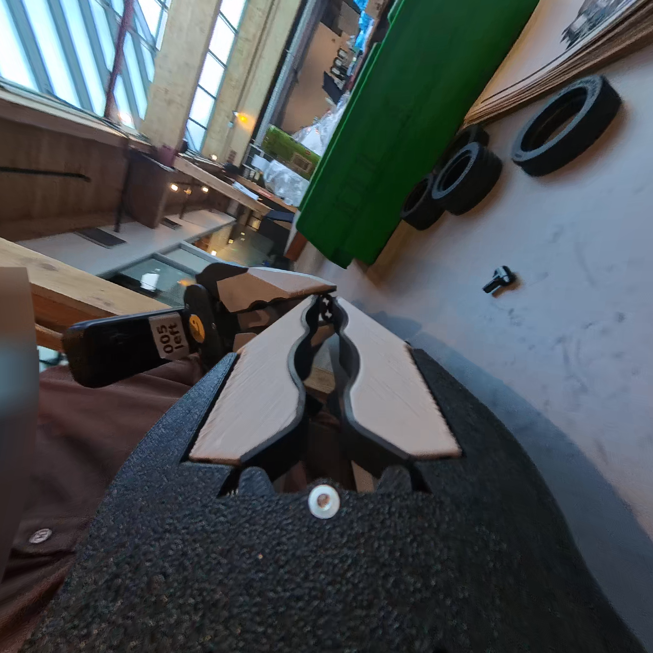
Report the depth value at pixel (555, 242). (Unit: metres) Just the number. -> 0.129
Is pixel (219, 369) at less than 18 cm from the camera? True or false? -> True.
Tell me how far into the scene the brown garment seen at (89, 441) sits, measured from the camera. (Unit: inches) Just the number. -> 11.8
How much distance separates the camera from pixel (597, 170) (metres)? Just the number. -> 0.125
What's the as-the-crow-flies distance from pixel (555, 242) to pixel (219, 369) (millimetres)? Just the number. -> 158
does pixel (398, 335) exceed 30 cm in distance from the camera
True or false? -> False.
